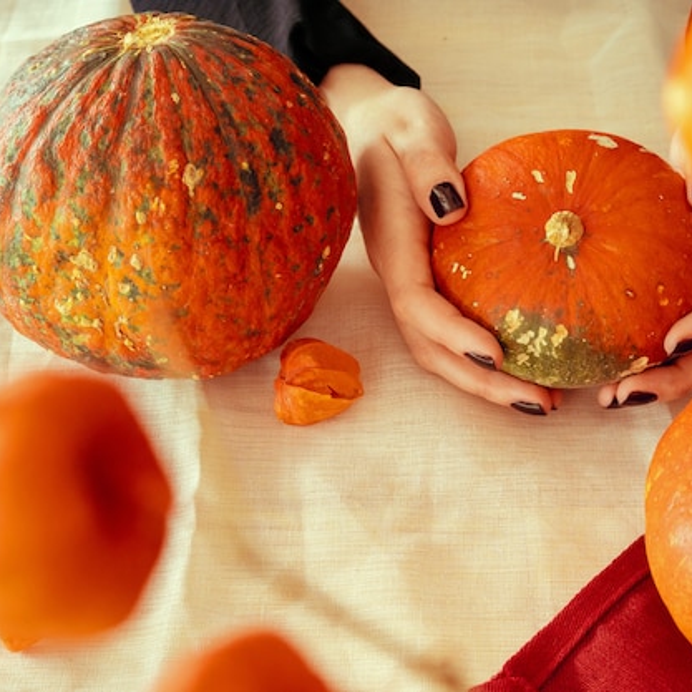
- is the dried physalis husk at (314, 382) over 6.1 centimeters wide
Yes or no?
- No
